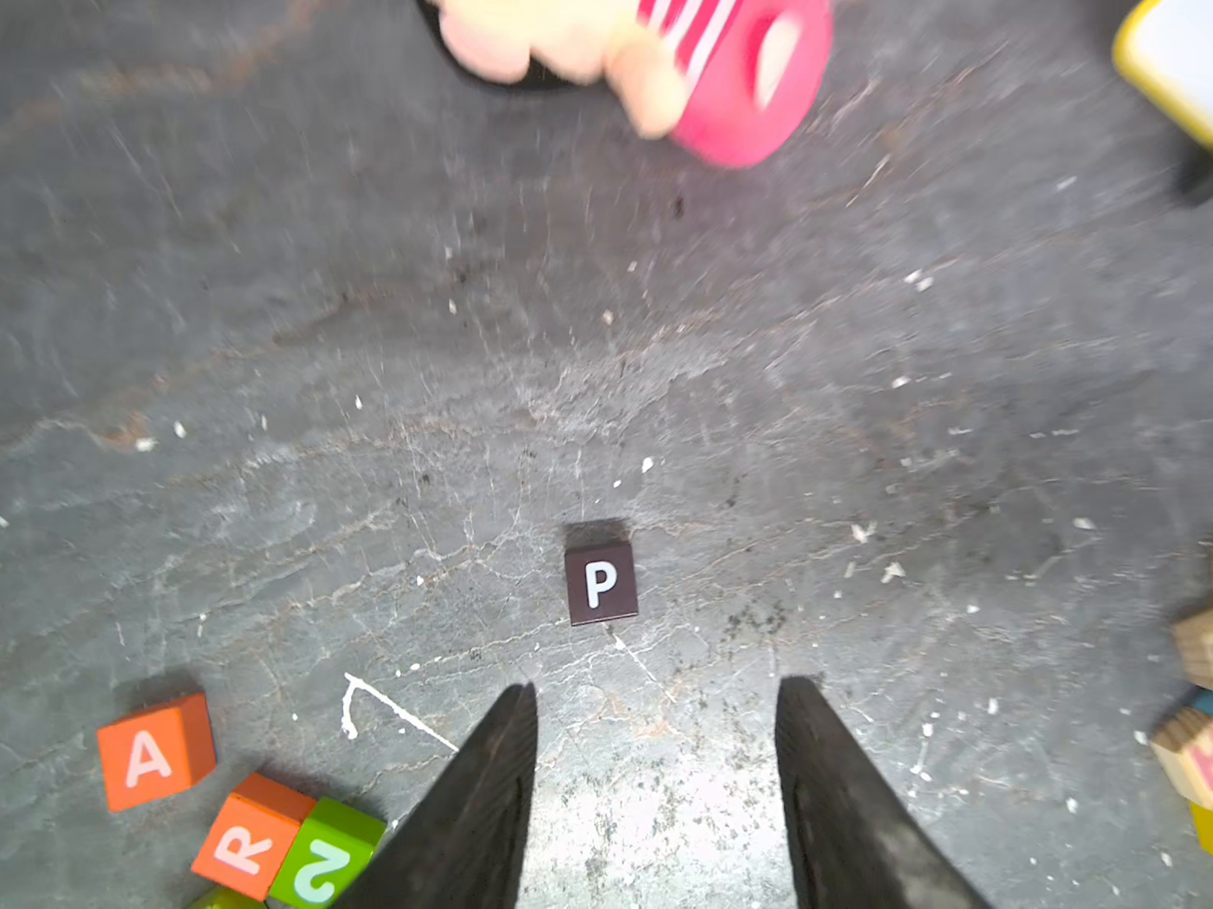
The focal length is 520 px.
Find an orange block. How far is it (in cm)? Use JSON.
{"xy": [261, 816], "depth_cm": 20.4}
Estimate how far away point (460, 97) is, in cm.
25.5
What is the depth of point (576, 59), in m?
0.217
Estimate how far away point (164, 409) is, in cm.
22.6
